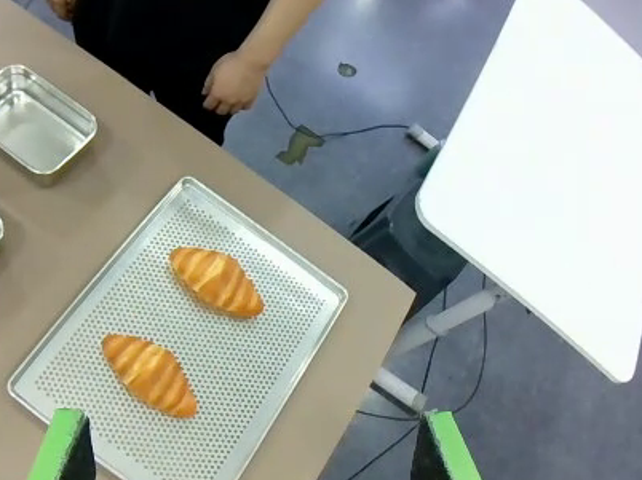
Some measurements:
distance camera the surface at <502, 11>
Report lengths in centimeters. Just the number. 307.6
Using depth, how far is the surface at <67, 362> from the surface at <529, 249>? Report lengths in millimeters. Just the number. 839
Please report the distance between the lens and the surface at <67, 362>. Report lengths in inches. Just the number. 26.7
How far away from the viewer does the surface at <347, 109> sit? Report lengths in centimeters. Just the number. 225.7
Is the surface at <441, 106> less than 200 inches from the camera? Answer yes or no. yes
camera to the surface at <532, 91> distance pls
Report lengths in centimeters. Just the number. 129.8
